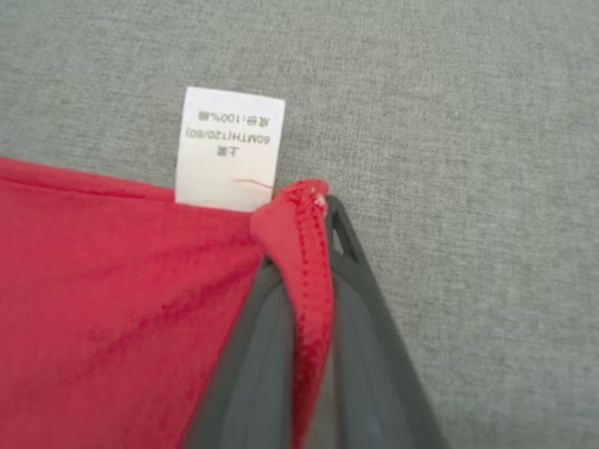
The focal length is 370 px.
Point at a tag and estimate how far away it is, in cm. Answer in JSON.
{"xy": [229, 147], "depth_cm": 10.4}
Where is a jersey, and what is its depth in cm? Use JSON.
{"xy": [6, 270], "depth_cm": 10.1}
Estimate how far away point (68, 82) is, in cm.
13.1
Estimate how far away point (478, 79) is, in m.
0.140
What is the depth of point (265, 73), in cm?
13.6
